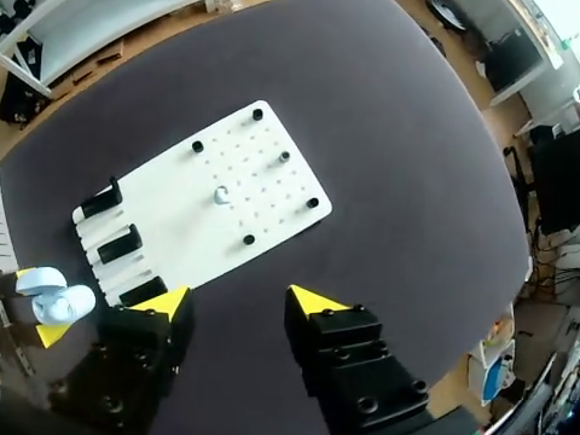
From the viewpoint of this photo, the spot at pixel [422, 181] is 12.5 inches away.
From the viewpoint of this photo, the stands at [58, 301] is 4.2 inches away.
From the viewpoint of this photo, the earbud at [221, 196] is 9.5 inches away.
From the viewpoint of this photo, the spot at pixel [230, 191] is 10.9 inches away.
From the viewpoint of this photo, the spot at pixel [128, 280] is 10.0 inches away.
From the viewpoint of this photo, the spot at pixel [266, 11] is 12.3 inches away.
